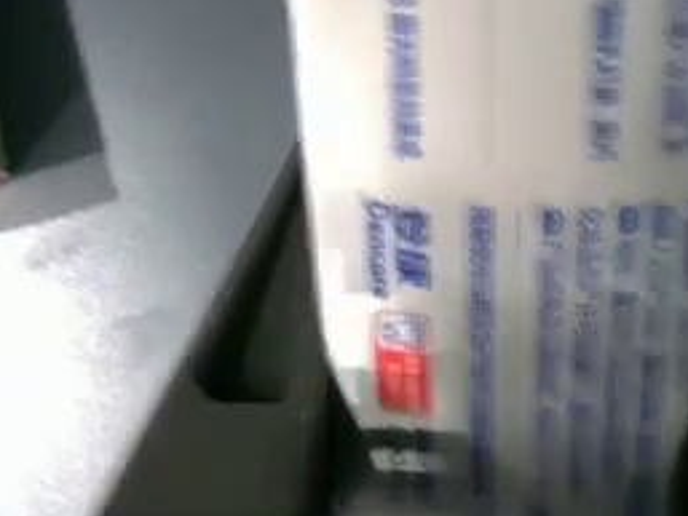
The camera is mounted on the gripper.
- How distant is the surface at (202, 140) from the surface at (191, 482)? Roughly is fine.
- About 11 cm
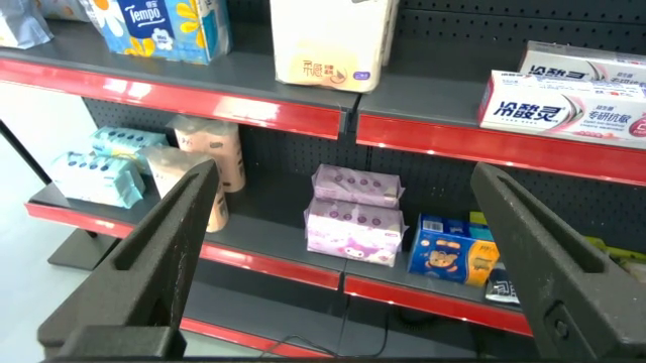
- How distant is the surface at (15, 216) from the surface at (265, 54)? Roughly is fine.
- About 142 cm
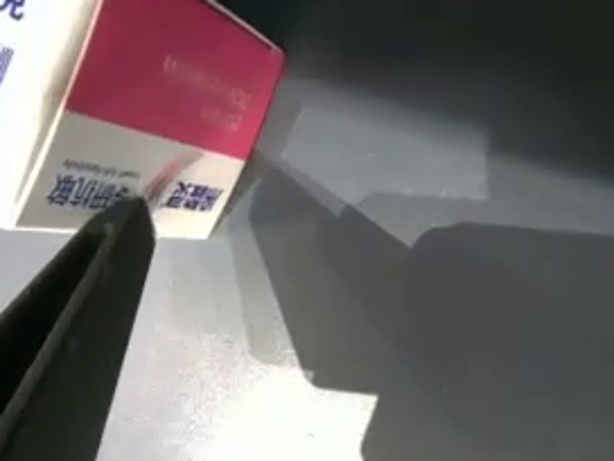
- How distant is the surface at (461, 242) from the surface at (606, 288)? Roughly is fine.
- About 3 cm
